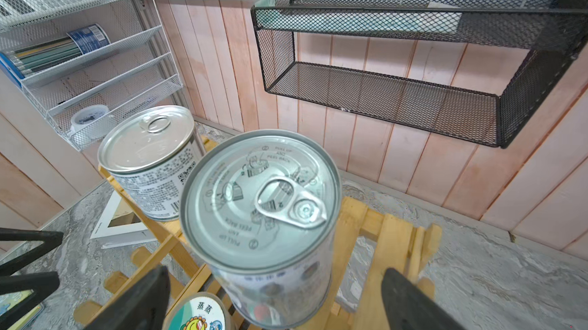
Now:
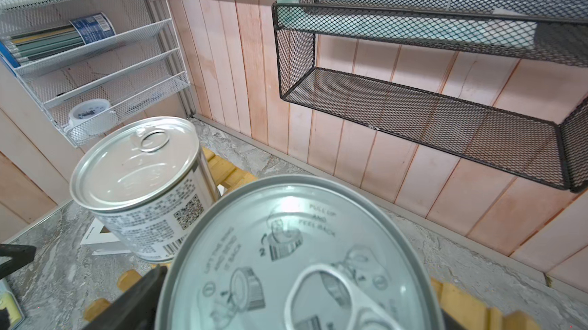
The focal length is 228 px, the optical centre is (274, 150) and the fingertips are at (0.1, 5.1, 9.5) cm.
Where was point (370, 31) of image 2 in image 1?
[333, 26]
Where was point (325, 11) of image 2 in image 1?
[295, 12]
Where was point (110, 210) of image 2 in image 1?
[131, 171]
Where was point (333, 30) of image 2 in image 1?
[303, 28]
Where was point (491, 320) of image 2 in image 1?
[416, 234]
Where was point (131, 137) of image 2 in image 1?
[139, 123]
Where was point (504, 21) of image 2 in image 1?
[432, 13]
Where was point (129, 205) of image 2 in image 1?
[144, 167]
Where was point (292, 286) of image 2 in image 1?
[260, 187]
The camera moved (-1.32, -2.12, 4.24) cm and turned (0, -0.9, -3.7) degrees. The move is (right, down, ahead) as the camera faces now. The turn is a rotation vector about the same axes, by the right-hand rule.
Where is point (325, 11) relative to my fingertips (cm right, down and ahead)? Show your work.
Same point in image 1: (295, 12)
Lens distortion: small
Without the rotation = (295, 12) rotated by (0, 0.9, 3.7) degrees = (308, 14)
Disparity in x = 308 − 325 = -17 px
Pixels from centre = 308 − 274 = 34 px
Depth = (focal length × move right − pixels from centre × move ahead) / disparity = (228 × (-1.32) − 34 × 4.24) / (-17) = (-300.96 − 144.16) / (-17) = -445.12 / (-17) = 26.2 cm
Right of the camera ≈ 5.8 cm
Down from the camera ≈ -14.9 cm
Offset = (right, down, depth) − fingertips = (5.8, -14.9, 26.2) − (0.1, 5.1, 9.5) = (5.7, -20.0, 16.7) cm
Between the fingers? no
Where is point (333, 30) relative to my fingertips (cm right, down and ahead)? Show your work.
Same point in image 1: (303, 28)
Lens distortion: small, but non-square pixels can throw off triangulation
Depth by eye ≈ 27.2 cm
Right of the camera ≈ 7.1 cm
Down from the camera ≈ -13.4 cm
Offset = (right, down, depth) − fingertips = (7.1, -13.4, 27.2) − (0.1, 5.1, 9.5) = (7.0, -18.5, 17.7) cm
Between the fingers? no
